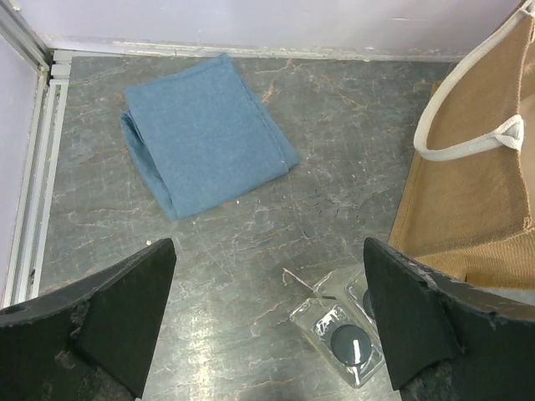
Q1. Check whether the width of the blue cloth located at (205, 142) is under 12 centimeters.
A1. no

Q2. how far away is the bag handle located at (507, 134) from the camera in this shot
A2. The camera is 29.2 centimeters from the bag handle located at (507, 134).

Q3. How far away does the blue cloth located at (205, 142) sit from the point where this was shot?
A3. Looks like 49.9 centimeters.

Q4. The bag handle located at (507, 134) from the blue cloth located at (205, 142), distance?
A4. Close to 37.9 centimeters.

